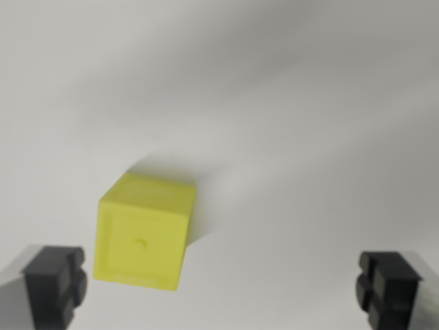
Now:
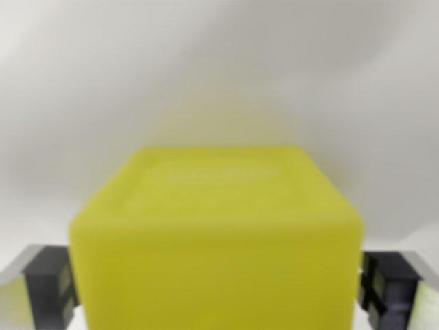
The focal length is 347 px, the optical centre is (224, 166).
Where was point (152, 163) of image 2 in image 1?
[128, 182]
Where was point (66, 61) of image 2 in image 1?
[100, 131]
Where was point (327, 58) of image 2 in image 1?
[210, 153]
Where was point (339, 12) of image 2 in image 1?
[217, 137]
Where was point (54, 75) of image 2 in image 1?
[94, 135]
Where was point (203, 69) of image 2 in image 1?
[158, 146]
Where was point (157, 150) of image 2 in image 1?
[131, 175]
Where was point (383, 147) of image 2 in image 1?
[230, 194]
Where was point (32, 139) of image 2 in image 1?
[77, 159]
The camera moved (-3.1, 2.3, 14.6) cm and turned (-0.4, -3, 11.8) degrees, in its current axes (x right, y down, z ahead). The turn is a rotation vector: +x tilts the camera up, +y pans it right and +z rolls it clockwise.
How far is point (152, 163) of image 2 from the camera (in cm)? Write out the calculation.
Same point in image 1: (128, 182)
Lens distortion: small
Without the rotation = (128, 182) rotated by (0.4, 3, -11.8) degrees = (152, 197)
Disparity in y = 197 - 163 = 34 px
Pixels from centre = 197 - 166 = 31 px
Depth = (focal length · move down - pixels from centre · move ahead) / disparity = (347 · 2.3 - 31 · 14.6) / 34 = (798.1 - 452.6) / 34 = 345.5 / 34 = 10.2 cm
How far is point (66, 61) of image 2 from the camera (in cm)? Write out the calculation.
Same point in image 1: (100, 131)
Lens distortion: small
Without the rotation = (100, 131) rotated by (0.4, 3, -11.8) degrees = (115, 153)
Disparity in y = 153 - 61 = 92 px
Pixels from centre = 153 - 166 = -13 px
Depth = (focal length · move down - pixels from centre · move ahead) / disparity = (347 · 2.3 - (-13) · 14.6) / 92 = (798.1 - (-189.8)) / 92 = 987.9 / 92 = 10.7 cm
